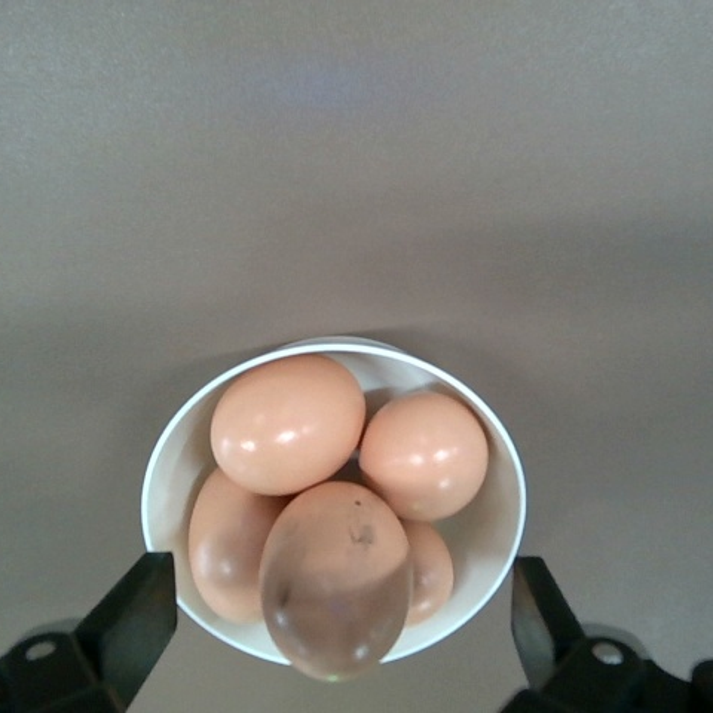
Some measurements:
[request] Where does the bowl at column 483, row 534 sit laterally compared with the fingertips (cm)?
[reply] About 4.4 centimeters right.
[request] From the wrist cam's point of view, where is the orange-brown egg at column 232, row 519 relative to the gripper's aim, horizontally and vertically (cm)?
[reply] 3.7 centimeters left and 0.7 centimeters up in the gripper's own frame.
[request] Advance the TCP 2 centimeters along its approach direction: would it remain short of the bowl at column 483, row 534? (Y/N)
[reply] Y
